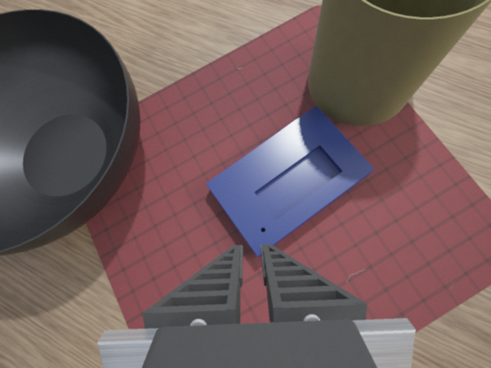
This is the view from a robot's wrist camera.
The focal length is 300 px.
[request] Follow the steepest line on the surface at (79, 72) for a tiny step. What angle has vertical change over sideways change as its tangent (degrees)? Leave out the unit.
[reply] 41
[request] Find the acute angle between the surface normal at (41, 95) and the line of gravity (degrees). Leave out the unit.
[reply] 33
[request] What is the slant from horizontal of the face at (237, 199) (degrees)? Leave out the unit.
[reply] 0
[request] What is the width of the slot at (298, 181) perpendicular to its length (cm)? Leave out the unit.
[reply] 3
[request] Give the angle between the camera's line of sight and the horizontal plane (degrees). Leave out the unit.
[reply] 74
